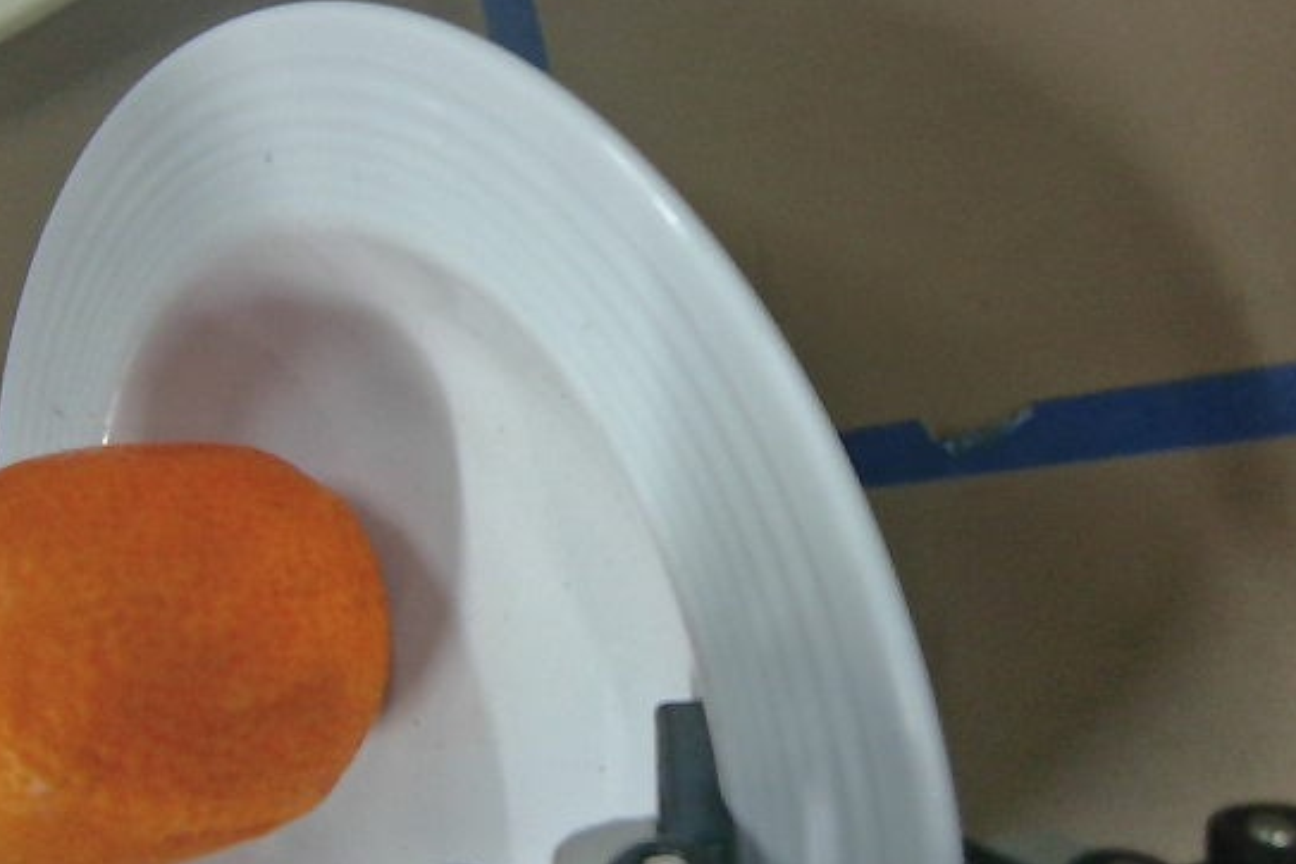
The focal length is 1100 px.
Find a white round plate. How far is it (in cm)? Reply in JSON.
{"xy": [347, 247], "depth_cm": 17.7}
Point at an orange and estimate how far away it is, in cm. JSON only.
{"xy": [151, 621], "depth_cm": 16.3}
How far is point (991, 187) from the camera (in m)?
0.16
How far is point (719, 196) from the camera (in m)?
0.18
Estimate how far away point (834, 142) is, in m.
0.17
